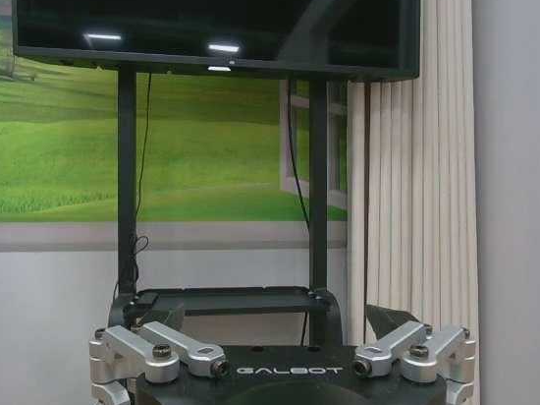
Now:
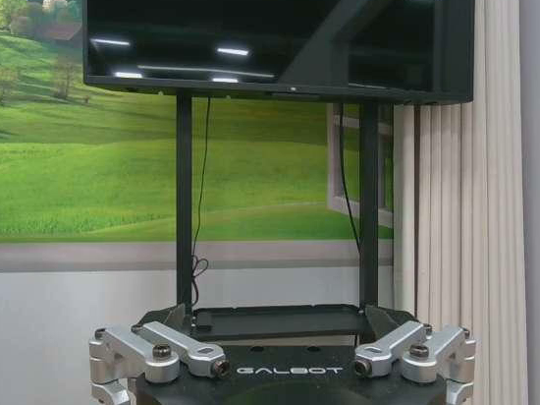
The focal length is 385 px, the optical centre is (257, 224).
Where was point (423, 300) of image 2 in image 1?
[373, 283]
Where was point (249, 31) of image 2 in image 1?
[186, 4]
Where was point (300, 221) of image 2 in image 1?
[252, 203]
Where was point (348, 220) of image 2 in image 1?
[298, 201]
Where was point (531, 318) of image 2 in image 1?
[484, 302]
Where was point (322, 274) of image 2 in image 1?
[274, 257]
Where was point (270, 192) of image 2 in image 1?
[220, 172]
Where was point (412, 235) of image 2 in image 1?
[361, 215]
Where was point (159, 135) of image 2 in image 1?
[107, 114]
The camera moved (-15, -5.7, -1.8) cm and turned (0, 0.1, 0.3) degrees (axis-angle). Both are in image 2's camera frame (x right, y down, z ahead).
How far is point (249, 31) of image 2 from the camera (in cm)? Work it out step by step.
Same point in image 1: (186, 4)
Lens distortion: small
Without the rotation = (186, 4) rotated by (0, -0.1, -0.3) degrees = (184, 4)
Disparity in x = 184 - 249 = -65 px
Pixels from centre = 184 - 257 = -73 px
Depth = (focal length × move right - pixels from centre × move ahead) / disparity = (385 × (-15) - (-73) × (-1.8)) / (-65) = (-5775 - 131.4) / (-65) = -5906.4 / (-65) = 90.9 cm
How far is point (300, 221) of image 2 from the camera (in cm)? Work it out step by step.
Same point in image 1: (252, 203)
Lens distortion: small
Without the rotation = (252, 203) rotated by (0, -0.1, -0.3) degrees = (251, 203)
Disparity in x = 251 - 300 = -49 px
Pixels from centre = 251 - 257 = -6 px
Depth = (focal length × move right - pixels from centre × move ahead) / disparity = (385 × (-15) - (-6) × (-1.8)) / (-49) = (-5775 - 10.8) / (-49) = -5785.8 / (-49) = 118.1 cm
